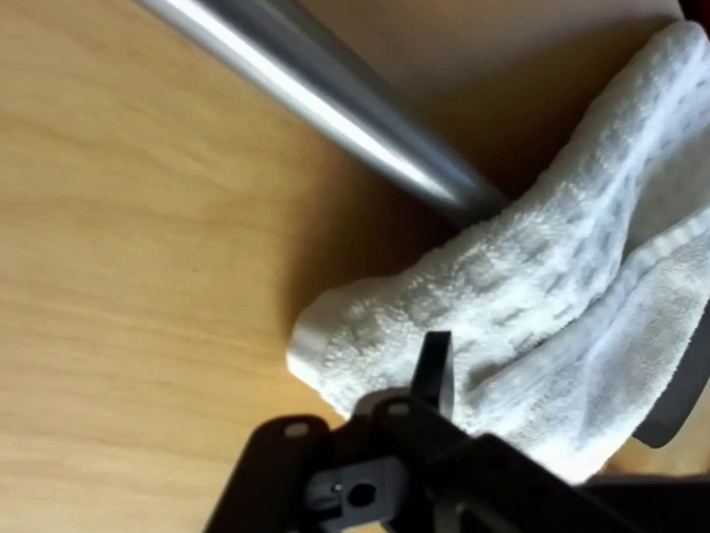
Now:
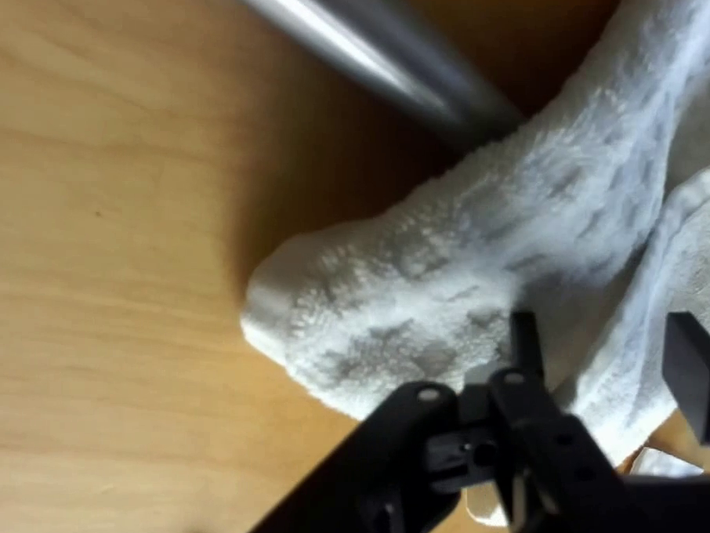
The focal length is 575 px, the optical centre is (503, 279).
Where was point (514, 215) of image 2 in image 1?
[498, 275]
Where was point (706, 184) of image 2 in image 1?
[659, 248]
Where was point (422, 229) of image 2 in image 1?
[428, 284]
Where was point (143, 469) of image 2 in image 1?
[200, 467]
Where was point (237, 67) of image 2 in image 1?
[299, 163]
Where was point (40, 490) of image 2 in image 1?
[127, 477]
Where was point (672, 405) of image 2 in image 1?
[625, 435]
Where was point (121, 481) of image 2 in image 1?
[184, 475]
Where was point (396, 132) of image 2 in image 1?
[408, 207]
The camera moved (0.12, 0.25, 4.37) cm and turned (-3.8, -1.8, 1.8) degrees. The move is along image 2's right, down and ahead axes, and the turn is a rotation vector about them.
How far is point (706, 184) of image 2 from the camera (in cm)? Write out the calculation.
In image 1: (659, 248)
Lens distortion: small
Without the rotation = (659, 248) rotated by (3.8, 1.8, -1.8) degrees = (678, 204)
Parallax in x = 678 - 706 = -28 px
Pixels from centre = 678 - 503 = 175 px
Depth = (focal length · move right - pixels from centre · move ahead) / parallax = (575 · 0.12 - 175 · 4.37) / (-28) = (69 - 764.75) / (-28) = -695.75 / (-28) = 24.8 cm
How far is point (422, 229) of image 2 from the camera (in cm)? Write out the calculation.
In image 1: (428, 284)
Lens distortion: small
Without the rotation = (428, 284) rotated by (3.8, 1.8, -1.8) degrees = (446, 248)
Parallax in x = 446 - 422 = 24 px
Pixels from centre = 446 - 503 = -57 px
Depth = (focal length · move right - pixels from centre · move ahead) / parallax = (575 · 0.12 - (-57) · 4.37) / 24 = (69 - (-249.09)) / 24 = 318.09 / 24 = 13.3 cm
